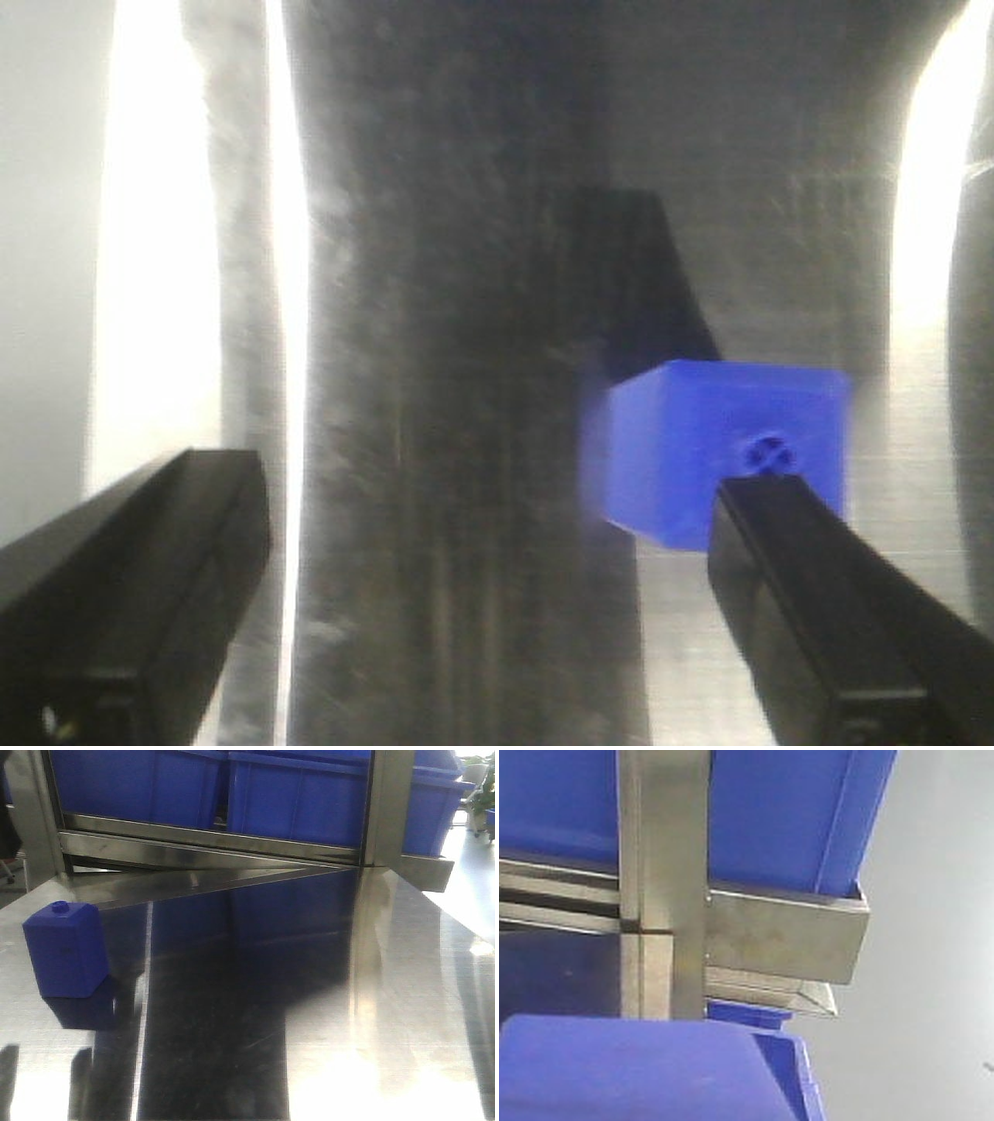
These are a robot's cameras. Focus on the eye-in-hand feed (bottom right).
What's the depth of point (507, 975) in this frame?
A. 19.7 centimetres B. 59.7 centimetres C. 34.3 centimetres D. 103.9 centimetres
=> B.
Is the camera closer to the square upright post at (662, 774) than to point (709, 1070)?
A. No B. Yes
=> A.
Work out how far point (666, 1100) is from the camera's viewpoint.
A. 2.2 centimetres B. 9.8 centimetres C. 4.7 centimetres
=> B.
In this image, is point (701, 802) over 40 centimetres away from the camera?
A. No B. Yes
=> B.
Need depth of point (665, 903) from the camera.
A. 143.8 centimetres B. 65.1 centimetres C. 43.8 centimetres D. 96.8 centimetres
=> B.
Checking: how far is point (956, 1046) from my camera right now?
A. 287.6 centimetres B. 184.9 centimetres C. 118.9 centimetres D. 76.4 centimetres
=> B.
